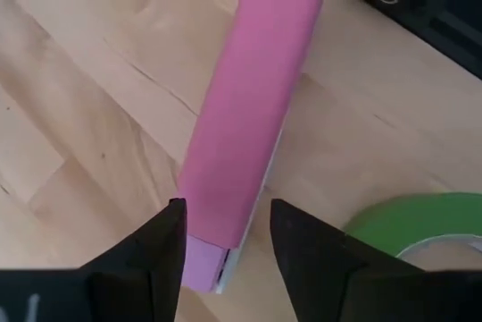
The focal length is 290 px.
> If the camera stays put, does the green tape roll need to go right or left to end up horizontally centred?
Left.
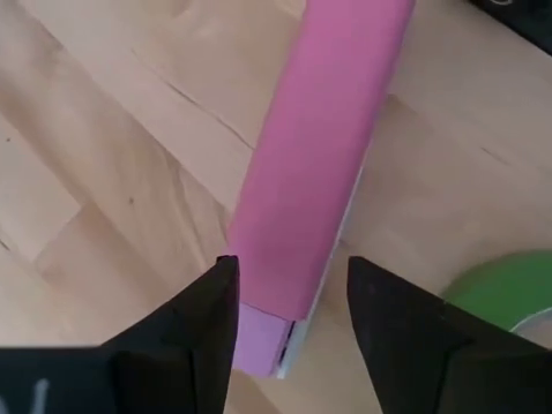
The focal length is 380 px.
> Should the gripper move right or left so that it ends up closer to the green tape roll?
Right.
